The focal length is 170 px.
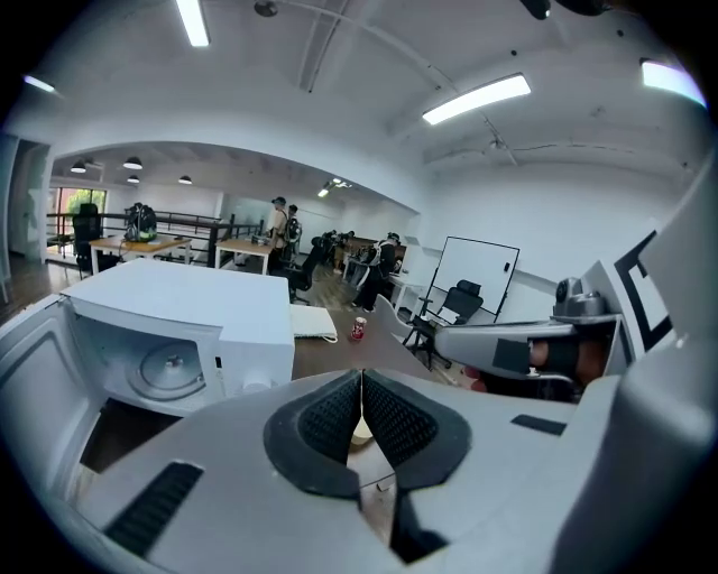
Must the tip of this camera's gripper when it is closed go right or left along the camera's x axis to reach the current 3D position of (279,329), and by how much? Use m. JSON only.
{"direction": "left", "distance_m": 0.125}

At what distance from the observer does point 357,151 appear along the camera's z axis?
2421 millimetres

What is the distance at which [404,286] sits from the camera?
9.904ft

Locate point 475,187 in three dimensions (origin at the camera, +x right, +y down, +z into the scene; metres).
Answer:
(2.010, -1.738, 2.388)

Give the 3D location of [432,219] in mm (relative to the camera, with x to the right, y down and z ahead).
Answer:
(1481, -1391, 3196)

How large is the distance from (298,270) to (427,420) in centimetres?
252.4

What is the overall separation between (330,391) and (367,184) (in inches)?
126.53

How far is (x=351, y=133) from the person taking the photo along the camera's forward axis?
2263 millimetres

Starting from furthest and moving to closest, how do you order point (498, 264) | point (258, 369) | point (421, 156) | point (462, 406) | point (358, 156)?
point (421, 156) > point (358, 156) > point (498, 264) > point (258, 369) > point (462, 406)

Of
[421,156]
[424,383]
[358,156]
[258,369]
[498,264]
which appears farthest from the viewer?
[421,156]

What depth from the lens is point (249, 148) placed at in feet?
5.904

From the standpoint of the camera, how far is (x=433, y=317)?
86.97 inches

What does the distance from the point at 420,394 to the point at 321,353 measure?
56.6cm

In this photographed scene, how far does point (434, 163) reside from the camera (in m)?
2.773

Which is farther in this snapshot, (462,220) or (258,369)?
(462,220)

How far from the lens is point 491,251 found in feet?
6.824

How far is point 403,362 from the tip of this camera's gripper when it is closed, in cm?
61.9

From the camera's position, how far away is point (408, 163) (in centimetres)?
282.6

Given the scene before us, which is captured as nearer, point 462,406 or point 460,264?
point 462,406

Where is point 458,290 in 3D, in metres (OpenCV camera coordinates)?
(1.408, 0.062, 2.241)

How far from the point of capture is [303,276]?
2434mm

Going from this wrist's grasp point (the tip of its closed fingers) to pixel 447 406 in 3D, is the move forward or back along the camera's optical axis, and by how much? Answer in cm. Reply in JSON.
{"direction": "back", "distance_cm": 5.3}

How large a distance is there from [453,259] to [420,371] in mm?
2559

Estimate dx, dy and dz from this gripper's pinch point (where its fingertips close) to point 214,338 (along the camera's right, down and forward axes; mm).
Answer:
(-210, 18, 78)

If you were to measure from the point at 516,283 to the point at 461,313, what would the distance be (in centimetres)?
89.2

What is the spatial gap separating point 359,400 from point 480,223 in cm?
314.6
